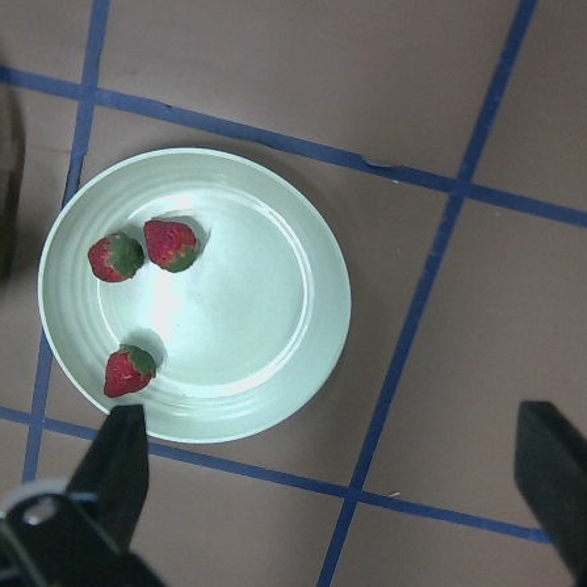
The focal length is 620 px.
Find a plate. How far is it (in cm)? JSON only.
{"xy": [244, 330], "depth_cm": 41.6}
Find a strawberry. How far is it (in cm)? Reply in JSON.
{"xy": [168, 239], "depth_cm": 37.6}
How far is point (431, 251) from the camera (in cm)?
40.0
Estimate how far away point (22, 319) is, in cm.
42.7
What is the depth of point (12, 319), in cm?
42.7
